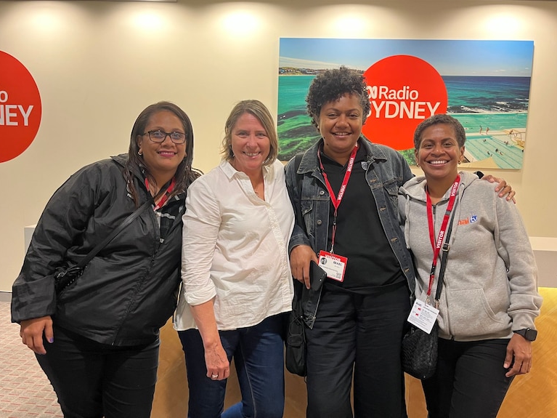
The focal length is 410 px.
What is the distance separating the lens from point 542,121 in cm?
396

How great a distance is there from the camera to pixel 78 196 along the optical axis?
1.51m

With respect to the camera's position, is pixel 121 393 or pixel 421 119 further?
pixel 421 119

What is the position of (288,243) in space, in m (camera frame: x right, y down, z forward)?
(0.04, 0.15, 1.75)

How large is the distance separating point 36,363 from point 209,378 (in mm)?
2254

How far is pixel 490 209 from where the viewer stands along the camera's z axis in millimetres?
1573

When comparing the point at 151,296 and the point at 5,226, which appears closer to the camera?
the point at 151,296

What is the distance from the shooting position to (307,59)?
158 inches

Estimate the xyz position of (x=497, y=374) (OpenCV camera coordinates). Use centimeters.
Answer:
(82, 62, 153)

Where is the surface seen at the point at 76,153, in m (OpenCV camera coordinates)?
(-2.19, -0.61, 4.42)

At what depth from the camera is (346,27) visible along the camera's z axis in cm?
399

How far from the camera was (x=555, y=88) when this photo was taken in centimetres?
393

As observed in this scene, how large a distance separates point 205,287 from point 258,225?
31 centimetres

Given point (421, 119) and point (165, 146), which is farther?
point (421, 119)

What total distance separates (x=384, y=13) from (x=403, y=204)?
2.94m

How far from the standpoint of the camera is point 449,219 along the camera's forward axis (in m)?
1.60

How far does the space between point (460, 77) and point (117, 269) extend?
369 cm

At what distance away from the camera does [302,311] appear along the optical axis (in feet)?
5.67

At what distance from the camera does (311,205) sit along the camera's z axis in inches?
69.6

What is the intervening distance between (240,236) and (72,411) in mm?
976

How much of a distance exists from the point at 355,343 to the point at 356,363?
0.09 m
